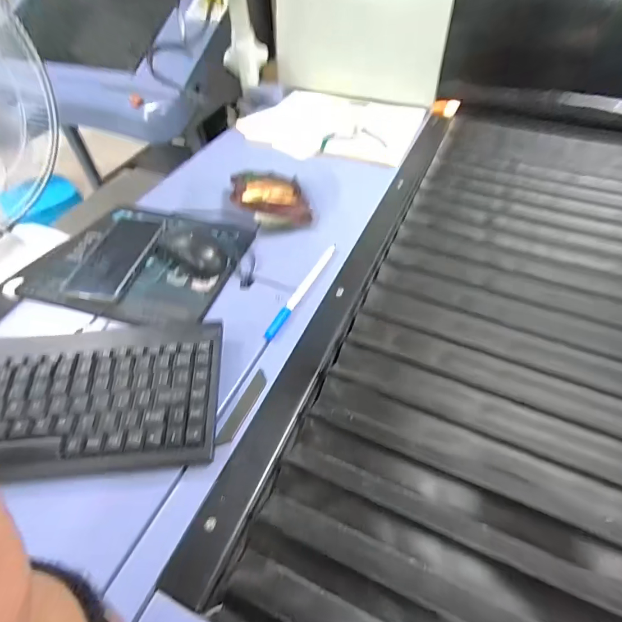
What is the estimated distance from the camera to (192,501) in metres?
0.301

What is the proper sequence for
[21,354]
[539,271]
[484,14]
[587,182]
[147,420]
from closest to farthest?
[147,420] < [21,354] < [539,271] < [587,182] < [484,14]

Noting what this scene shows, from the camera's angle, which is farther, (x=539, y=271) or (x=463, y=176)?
(x=463, y=176)

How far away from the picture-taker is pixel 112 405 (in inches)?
13.22

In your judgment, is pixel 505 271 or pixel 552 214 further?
pixel 552 214

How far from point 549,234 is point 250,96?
2.203ft

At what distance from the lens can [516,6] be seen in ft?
5.079

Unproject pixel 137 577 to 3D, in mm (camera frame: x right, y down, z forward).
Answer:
(-127, 195, 270)

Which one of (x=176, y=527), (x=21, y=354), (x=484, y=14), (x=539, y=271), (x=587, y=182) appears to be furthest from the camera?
(x=484, y=14)

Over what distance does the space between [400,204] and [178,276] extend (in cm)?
35.4

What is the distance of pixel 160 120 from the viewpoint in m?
1.311

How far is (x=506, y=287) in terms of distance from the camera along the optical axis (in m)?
0.480

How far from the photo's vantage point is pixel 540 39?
160.5 centimetres

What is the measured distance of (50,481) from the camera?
30.2cm

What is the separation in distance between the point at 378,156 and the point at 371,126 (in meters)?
0.090

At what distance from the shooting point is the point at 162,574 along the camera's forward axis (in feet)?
0.889

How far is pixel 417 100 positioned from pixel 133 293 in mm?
903

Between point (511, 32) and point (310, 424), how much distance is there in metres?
2.027

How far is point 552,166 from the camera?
64.6cm

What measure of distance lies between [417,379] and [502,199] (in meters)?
0.371

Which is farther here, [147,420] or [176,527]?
[147,420]

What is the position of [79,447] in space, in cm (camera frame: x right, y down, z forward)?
(-19.6, 11.5, 31.2)

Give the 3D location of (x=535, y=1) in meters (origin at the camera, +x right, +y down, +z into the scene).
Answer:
(0.923, -1.274, 1.515)
